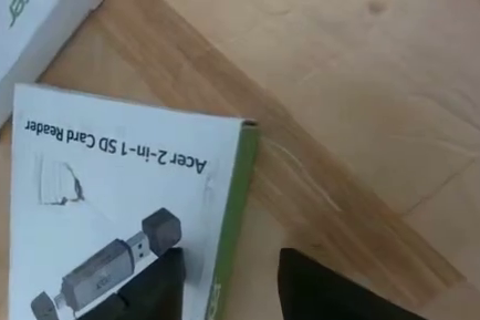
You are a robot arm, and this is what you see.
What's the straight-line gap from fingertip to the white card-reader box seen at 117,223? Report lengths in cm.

3.5

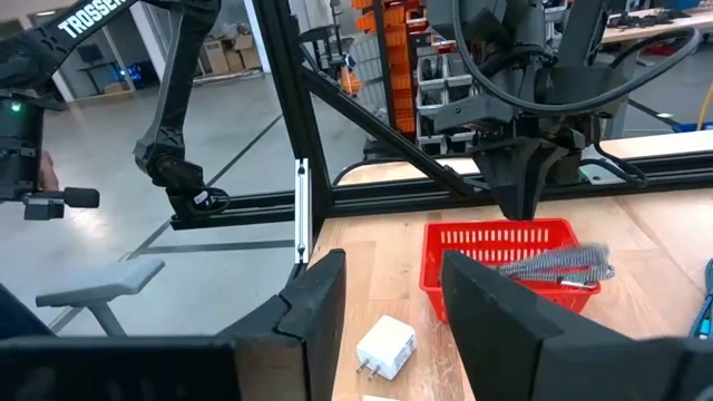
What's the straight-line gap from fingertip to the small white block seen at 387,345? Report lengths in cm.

24.4

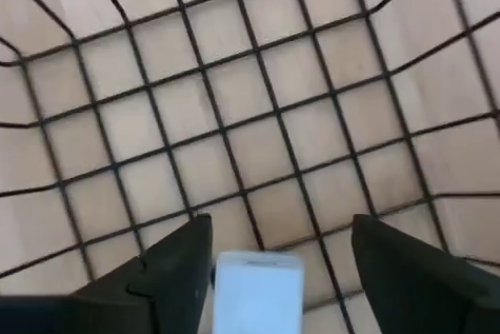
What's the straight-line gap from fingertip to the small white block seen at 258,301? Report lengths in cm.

3.0

